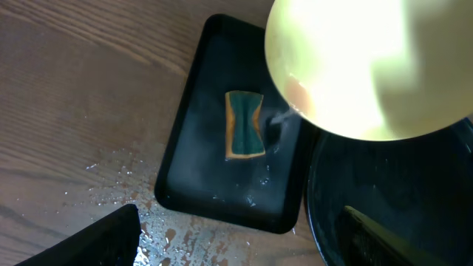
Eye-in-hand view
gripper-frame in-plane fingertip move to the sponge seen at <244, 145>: 8 mm right, 83 mm down.
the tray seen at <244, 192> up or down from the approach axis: Down.
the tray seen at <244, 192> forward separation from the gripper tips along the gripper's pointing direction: 200 mm.
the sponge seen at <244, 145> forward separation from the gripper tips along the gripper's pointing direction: 211 mm.
